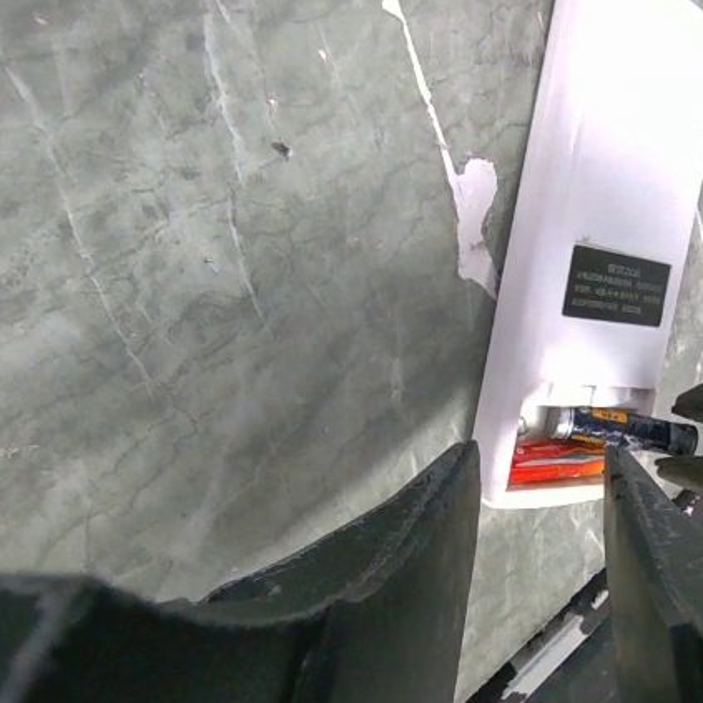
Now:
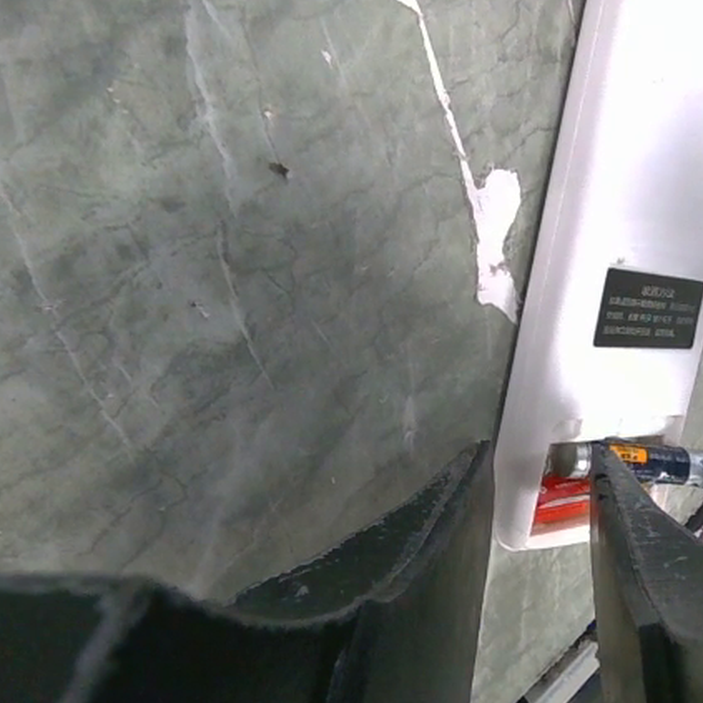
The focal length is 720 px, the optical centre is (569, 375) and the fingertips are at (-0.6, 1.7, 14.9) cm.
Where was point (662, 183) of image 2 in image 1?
[626, 174]
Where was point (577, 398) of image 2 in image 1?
[549, 363]
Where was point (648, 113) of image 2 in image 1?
[609, 110]
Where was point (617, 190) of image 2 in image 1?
[584, 178]
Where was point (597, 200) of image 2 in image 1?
[566, 186]
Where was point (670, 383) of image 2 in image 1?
[639, 357]
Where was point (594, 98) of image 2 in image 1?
[561, 97]
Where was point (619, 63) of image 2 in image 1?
[582, 66]
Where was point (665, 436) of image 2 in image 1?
[639, 408]
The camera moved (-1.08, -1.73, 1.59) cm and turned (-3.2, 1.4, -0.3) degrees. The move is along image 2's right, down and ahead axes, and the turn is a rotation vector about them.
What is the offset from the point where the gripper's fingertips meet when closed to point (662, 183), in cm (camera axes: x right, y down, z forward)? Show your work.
Same point in image 1: (626, 174)
Lens distortion: small
Without the rotation = (626, 174) rotated by (3.2, -1.4, 0.3) degrees = (610, 131)
Disparity in x = 610 - 662 = -52 px
Pixels from centre = 610 - 569 = 41 px
Depth = (focal length × move right - pixels from centre × move ahead) / disparity = (720 × (-1.08) - 41 × 1.59) / (-52) = (-777.6 - 65.19) / (-52) = -842.79 / (-52) = 16.2 cm
Right of the camera = (x - centre x) × depth / focal length = (662 - 569) × 16.2 / 720 = 2.1 cm
Down from the camera = (y - centre y) × depth / focal length = (183 - 375) × 16.2 / 720 = -4.3 cm
From the fingertips = (right, down, depth) - fingertips = (2.1, -4.3, 16.2) - (-0.6, 1.7, 14.9) = (2.7, -6.0, 1.3) cm
Between the fingers? no
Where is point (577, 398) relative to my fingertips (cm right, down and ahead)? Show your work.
Same point in image 1: (549, 363)
Lens distortion: small
Without the rotation = (549, 363) rotated by (3.2, -1.4, 0.3) degrees = (531, 323)
Disparity in y = 323 - 398 = -75 px
Pixels from centre = 323 - 375 = -52 px
Depth = (focal length × move down - pixels from centre × move ahead) / disparity = (720 × (-1.73) - (-52) × 1.59) / (-75) = (-1245.6 - (-82.68)) / (-75) = -1162.92 / (-75) = 15.5 cm
Right of the camera = (x - centre x) × depth / focal length = (577 - 569) × 15.5 / 720 = 0.2 cm
Down from the camera = (y - centre y) × depth / focal length = (398 - 375) × 15.5 / 720 = 0.5 cm
From the fingertips = (right, down, depth) - fingertips = (0.2, 0.5, 15.5) - (-0.6, 1.7, 14.9) = (0.8, -1.2, 0.6) cm
Between the fingers? maybe
